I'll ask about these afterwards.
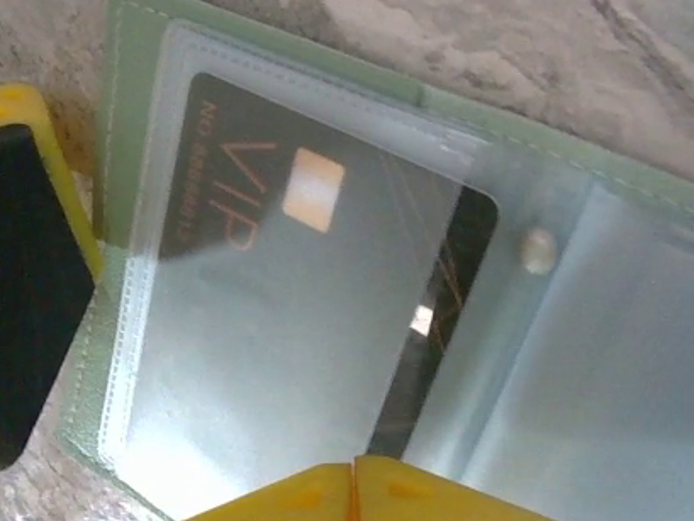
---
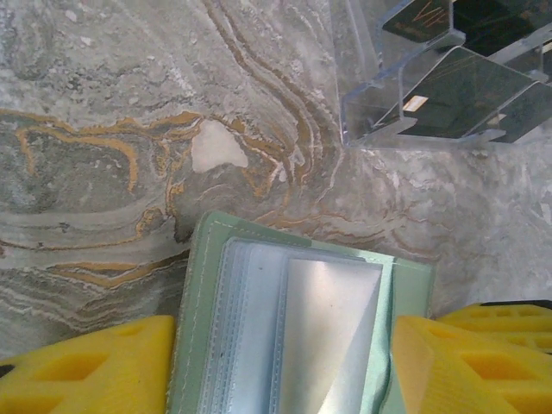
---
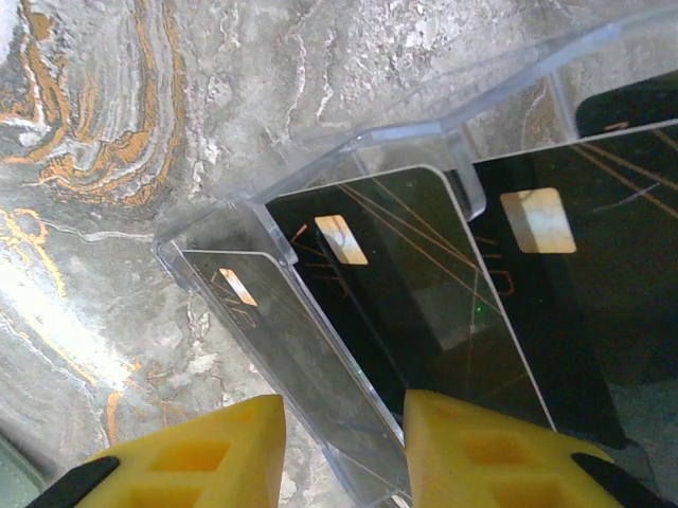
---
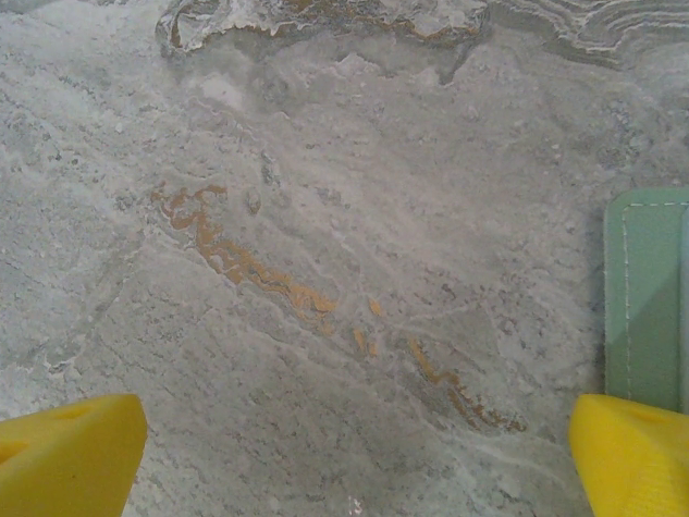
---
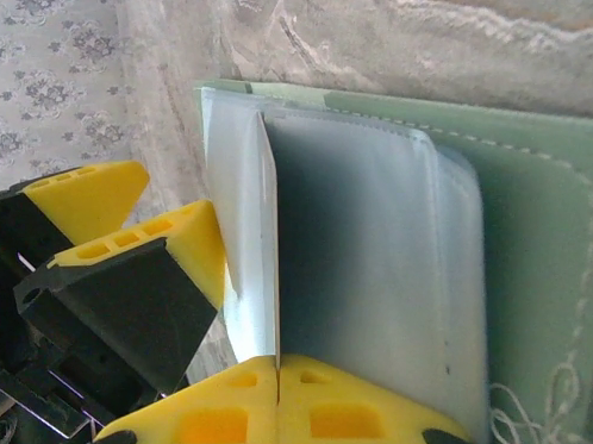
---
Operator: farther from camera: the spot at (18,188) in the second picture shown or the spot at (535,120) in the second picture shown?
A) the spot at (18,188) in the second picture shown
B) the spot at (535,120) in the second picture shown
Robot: B
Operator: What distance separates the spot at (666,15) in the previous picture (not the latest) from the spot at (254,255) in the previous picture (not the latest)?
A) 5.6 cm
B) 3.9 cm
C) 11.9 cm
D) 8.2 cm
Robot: C
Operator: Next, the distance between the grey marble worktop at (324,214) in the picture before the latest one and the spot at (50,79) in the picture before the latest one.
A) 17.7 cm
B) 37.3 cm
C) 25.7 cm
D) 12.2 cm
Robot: D
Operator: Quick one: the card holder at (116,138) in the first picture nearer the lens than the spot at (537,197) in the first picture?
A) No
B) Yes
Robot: A
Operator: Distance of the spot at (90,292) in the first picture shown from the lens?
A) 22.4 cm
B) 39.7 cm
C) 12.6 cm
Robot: C
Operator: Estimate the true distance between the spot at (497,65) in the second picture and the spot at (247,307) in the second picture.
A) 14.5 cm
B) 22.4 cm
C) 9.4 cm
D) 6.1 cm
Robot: A
